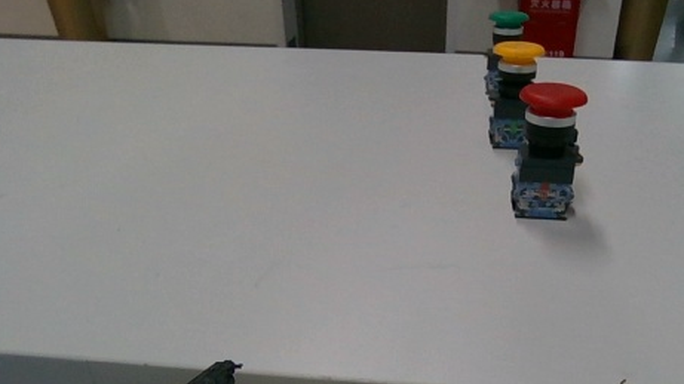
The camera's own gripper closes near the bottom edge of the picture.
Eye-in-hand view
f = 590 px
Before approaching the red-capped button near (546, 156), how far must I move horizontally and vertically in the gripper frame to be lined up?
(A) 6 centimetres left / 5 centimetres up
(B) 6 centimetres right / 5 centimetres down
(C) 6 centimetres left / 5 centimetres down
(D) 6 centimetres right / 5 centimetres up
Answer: B
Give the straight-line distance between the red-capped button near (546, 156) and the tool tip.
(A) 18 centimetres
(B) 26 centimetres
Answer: B
